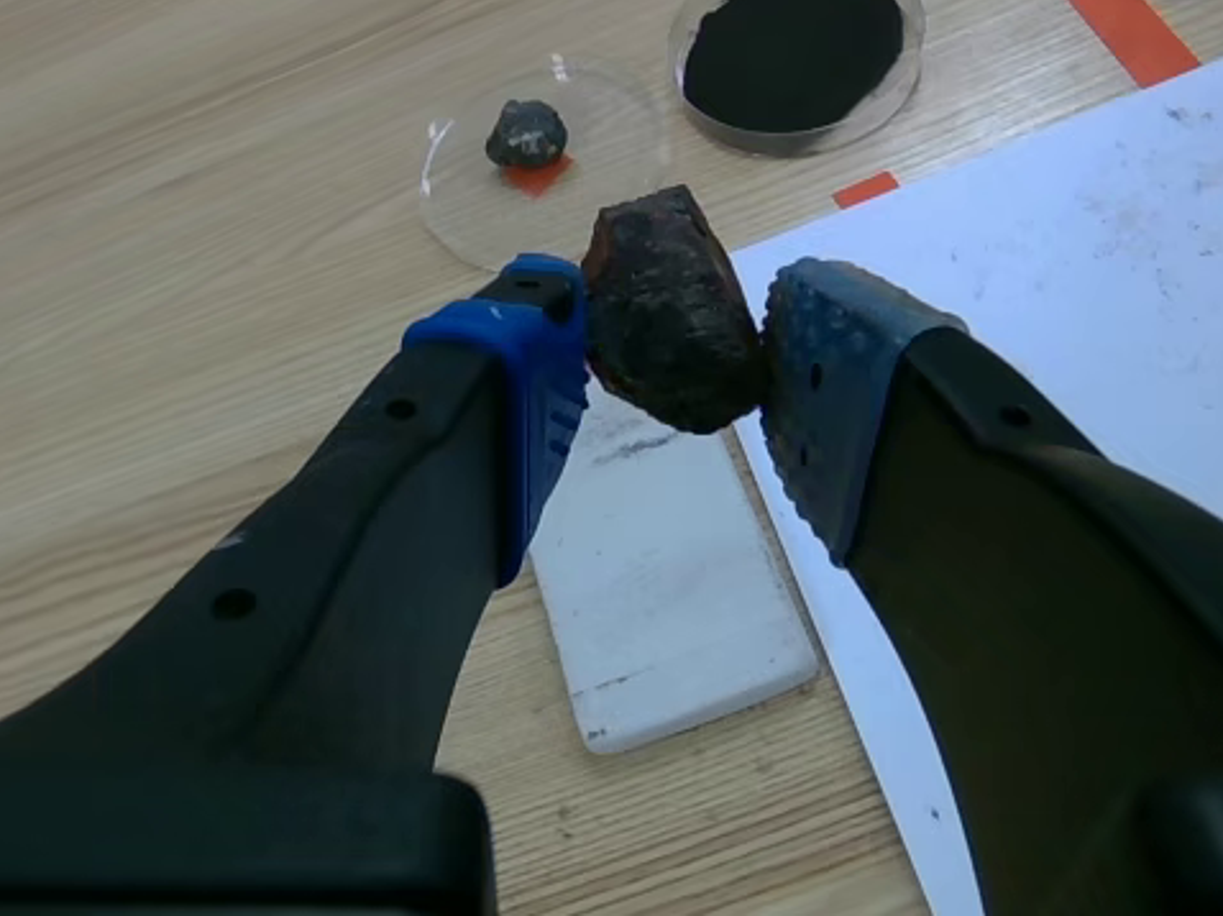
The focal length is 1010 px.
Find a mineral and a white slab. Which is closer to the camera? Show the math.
Mineral: pixel (671, 313), depth ~ 14.0 cm
White slab: pixel (666, 600), depth ~ 26.5 cm
Comparison: 14.0 < 26.5
Answer: mineral
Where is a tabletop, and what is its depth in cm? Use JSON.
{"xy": [75, 198], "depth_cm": 42.3}
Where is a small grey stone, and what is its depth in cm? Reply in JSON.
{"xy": [525, 131], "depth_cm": 35.0}
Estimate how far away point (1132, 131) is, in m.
0.31
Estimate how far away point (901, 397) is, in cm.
11.4
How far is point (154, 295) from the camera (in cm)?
38.3
